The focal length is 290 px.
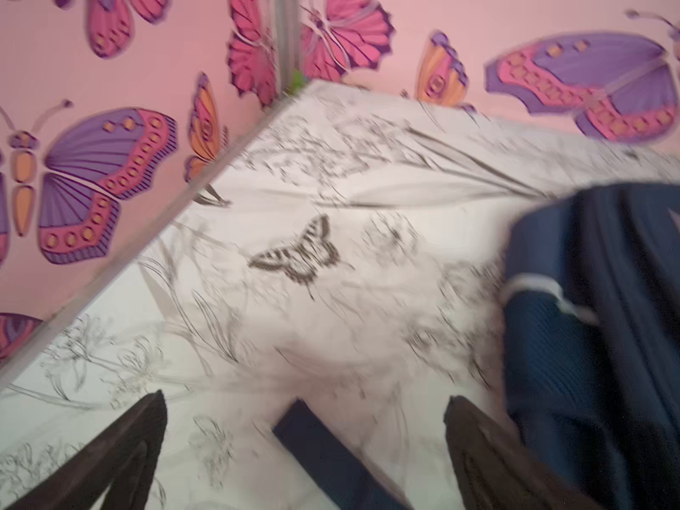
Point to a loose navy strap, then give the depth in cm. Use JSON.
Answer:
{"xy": [322, 445], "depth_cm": 17.6}

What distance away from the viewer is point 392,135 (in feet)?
1.235

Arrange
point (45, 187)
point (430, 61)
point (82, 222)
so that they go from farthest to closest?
point (430, 61)
point (82, 222)
point (45, 187)

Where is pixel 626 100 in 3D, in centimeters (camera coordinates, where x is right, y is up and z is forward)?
(33.5, 17.2, 37.8)

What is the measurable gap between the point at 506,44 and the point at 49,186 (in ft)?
1.702

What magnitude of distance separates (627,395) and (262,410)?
19.4 cm

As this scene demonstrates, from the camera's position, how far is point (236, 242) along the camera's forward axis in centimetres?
26.1

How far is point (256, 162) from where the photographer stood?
0.332m

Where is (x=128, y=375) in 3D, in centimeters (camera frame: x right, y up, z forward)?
(-14.9, -8.0, 18.6)

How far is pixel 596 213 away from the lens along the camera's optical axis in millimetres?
232

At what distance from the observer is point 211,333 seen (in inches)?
8.23

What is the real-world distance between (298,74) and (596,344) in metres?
0.496

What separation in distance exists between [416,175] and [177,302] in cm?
27.3

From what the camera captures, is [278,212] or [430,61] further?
[430,61]

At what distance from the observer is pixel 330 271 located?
0.249 metres

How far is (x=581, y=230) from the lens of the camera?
228 millimetres

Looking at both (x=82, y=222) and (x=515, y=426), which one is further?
(x=82, y=222)

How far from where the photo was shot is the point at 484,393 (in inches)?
7.96
